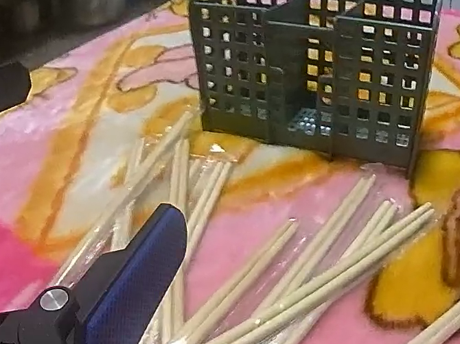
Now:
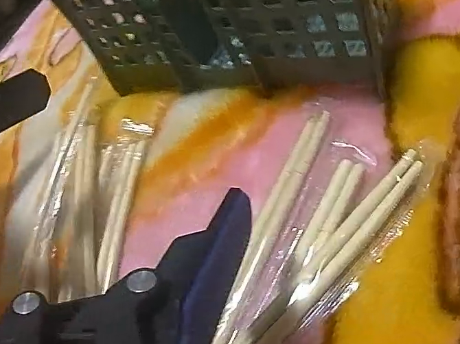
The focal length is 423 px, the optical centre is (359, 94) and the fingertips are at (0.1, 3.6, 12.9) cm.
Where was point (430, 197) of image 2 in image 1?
[438, 227]
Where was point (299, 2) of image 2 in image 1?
[380, 102]
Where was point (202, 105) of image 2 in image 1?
[283, 152]
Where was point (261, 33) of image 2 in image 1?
[346, 115]
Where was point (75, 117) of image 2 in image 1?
[173, 131]
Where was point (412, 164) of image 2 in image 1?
[428, 209]
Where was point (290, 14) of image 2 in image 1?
[371, 108]
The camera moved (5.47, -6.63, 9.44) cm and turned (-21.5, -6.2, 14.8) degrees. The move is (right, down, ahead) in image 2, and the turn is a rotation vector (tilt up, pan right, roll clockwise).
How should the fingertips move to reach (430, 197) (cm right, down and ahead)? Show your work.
Match in image 1: (438, 227)
Lens distortion: small
Without the rotation = (438, 227) rotated by (21.5, 6.2, -14.8) degrees = (494, 37)
Disparity in y = 37 − 197 = -160 px
Pixels from centre = 37 − 94 = -57 px
Depth = (focal length × move down − pixels from centre × move ahead) ÷ disparity = (423 × (-6.63) − (-57) × 9.44) ÷ (-160) = (-2804.49 − (-538.08)) ÷ (-160) = -2266.41 ÷ (-160) = 14.2 cm
Right of the camera ≈ 2.5 cm
Down from the camera ≈ 3.6 cm
From the fingertips = (right, down, depth) − fingertips = (2.5, 3.6, 14.2) − (0.1, 3.6, 12.9) = (2.4, 0.0, 1.3) cm
Would the fingertips close on that exact spot? maybe
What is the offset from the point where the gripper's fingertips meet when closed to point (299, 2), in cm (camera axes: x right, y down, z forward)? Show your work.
Match in image 1: (380, 102)
Lens distortion: small
Without the rotation = (380, 102) rotated by (21.5, 6.2, -14.8) degrees = (409, -75)
Disparity in x = 409 − 299 = 110 px
Pixels from centre = 409 − 359 = 50 px
Depth = (focal length × move right − pixels from centre × move ahead) ÷ disparity = (423 × 5.47 − 50 × 9.44) ÷ 110 = (2313.81 − 472) ÷ 110 = 1841.81 ÷ 110 = 16.7 cm
Right of the camera = (x − centre x) × depth ÷ focal length = (299 − 359) × 16.7 ÷ 423 = -2.4 cm
Down from the camera = (y − centre y) × depth ÷ focal length = (2 − 94) × 16.7 ÷ 423 = -3.6 cm
From the fingertips = (right, down, depth) − fingertips = (-2.4, -3.6, 16.7) − (0.1, 3.6, 12.9) = (-2.5, -7.2, 3.8) cm
Would the fingertips close on that exact spot? no
